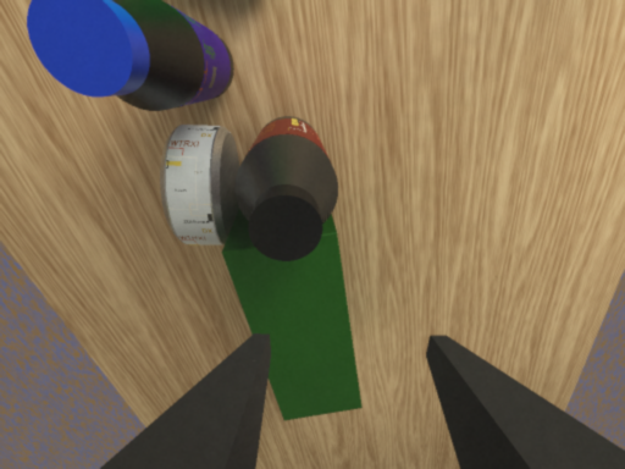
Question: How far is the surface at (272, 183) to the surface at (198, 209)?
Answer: Around 0.072 metres.

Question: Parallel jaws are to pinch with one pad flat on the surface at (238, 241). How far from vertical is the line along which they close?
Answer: Around 90°.

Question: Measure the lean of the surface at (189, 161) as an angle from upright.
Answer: Around 51°.

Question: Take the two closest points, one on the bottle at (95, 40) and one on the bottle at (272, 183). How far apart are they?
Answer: Around 0.037 metres.

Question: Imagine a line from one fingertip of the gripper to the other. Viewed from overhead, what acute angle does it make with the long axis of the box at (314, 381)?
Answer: Around 81°.

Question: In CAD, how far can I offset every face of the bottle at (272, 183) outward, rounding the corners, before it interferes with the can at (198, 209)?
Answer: Around 0.013 metres.

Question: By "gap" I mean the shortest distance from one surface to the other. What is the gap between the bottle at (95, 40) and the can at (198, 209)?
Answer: Around 0.014 metres.

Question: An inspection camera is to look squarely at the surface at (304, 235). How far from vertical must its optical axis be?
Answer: Around 0°.

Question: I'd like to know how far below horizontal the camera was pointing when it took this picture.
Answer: Around 62°.

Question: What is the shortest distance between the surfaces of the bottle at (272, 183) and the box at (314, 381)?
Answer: Around 0.007 metres.

